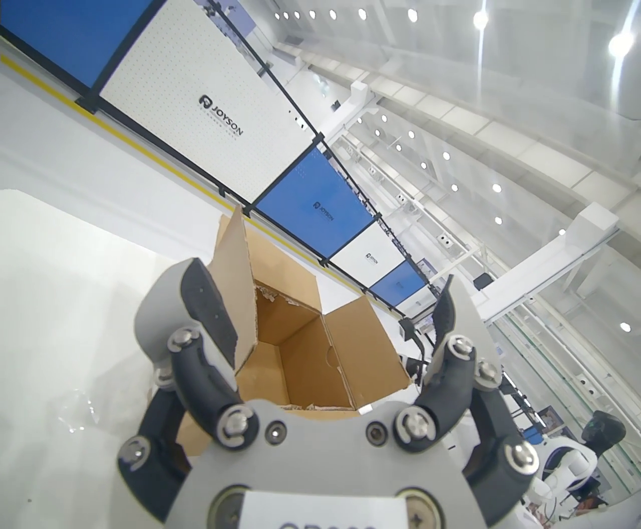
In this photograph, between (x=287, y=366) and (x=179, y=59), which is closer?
(x=287, y=366)

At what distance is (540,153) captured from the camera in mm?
4791

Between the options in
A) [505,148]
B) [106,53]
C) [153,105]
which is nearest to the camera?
[106,53]

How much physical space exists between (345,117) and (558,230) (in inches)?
245.42

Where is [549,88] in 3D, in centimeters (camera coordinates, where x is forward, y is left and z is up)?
(406.2, -423.8, 336.2)

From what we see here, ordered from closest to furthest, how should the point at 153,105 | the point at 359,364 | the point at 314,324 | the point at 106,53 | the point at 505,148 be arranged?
the point at 359,364
the point at 314,324
the point at 106,53
the point at 153,105
the point at 505,148

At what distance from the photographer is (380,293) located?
5.068m

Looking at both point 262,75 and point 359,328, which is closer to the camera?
point 359,328

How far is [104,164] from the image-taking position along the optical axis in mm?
1439

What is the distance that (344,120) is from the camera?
6.879 m

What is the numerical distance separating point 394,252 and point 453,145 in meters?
4.305

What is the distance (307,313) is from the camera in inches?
23.04

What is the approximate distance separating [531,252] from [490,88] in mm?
4241

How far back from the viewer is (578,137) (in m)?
4.207

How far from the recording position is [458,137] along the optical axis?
6173 millimetres

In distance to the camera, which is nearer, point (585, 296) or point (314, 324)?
point (314, 324)

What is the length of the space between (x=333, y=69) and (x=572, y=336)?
34.921 ft

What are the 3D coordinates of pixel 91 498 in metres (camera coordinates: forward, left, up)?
(0.222, 0.255, -0.254)

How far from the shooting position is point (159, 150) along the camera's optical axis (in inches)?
81.00

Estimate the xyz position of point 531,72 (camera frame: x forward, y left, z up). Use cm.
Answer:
(412.9, -393.6, 370.8)

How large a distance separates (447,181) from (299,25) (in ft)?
21.774

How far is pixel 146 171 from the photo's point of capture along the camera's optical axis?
1.744 meters

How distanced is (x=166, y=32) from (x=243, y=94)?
62.6 centimetres
